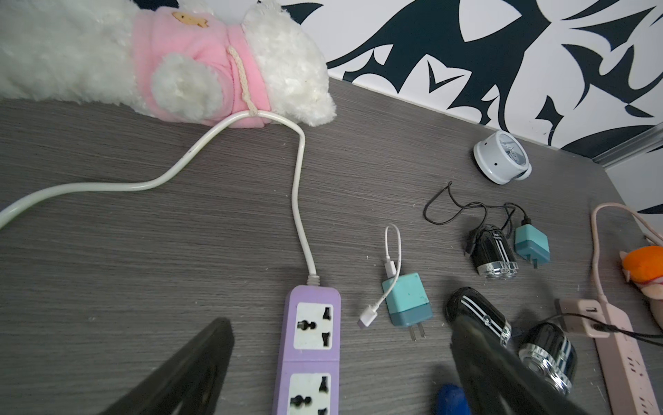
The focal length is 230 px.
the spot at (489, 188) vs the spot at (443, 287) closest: the spot at (443, 287)
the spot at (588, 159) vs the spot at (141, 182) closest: the spot at (141, 182)
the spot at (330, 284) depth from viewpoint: 25.3cm
